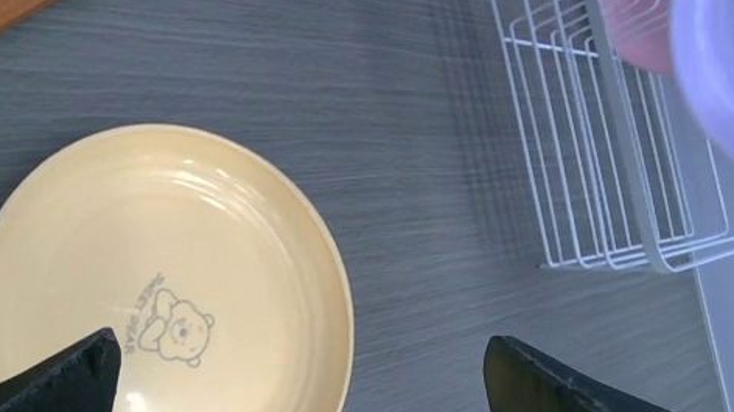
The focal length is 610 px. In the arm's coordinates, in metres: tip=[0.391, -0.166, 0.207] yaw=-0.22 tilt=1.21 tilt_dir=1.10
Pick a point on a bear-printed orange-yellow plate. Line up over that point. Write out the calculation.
Bear-printed orange-yellow plate: at (160, 233)
Where the gripper would land: (100, 386)
Gap right in the image ≈ 0.020 m
Gap up in the image ≈ 0.078 m
Image right, in the arm's axes = (cos(yaw), sin(yaw)) = (cos(-0.22), sin(-0.22)) = (0.976, -0.218)
Image up, in the arm's axes = (-sin(yaw), cos(yaw)) = (0.218, 0.976)
Move = gap right * image right + gap up * image up = 0.020 * (0.976, -0.218) + 0.078 * (0.218, 0.976) = (0.037, 0.072) m
New position = tip + move = (0.391, -0.166) + (0.037, 0.072) = (0.428, -0.094) m
Distance to move = sqrt(0.037^2 + 0.072^2) = 0.081 m
Already lined up (within 0.02 m)? 0.081 >= 0.02, so no
